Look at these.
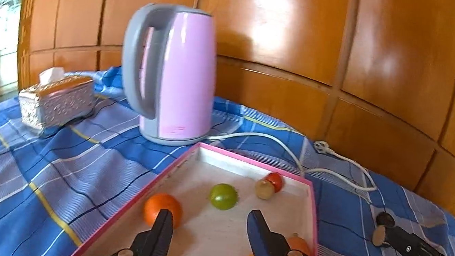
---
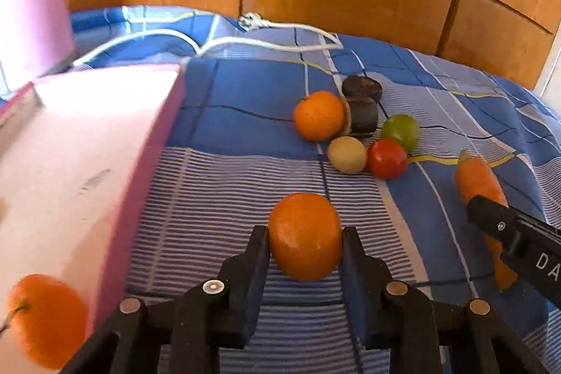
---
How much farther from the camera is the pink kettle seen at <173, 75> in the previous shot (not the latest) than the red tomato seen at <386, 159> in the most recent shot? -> 12.2 cm
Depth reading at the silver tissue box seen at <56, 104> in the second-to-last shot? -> 33.4 cm
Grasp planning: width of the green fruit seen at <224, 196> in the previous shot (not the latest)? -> 3.3 cm
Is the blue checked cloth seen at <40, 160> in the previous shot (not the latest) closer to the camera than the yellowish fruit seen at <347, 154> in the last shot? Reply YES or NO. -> NO
